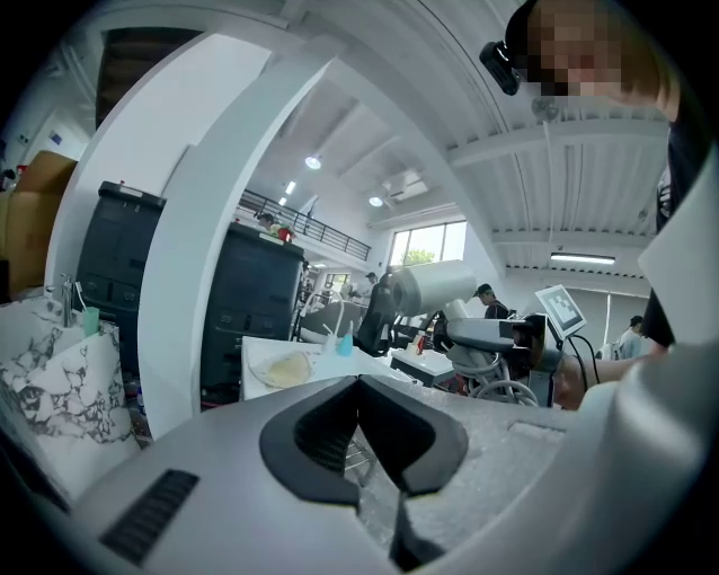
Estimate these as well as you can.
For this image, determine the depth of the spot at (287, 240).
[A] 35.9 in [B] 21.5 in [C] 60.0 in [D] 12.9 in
[A] 35.9 in
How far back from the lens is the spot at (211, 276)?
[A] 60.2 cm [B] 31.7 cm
[A] 60.2 cm
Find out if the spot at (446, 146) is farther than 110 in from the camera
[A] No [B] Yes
[A] No
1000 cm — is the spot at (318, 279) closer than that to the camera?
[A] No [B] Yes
[B] Yes
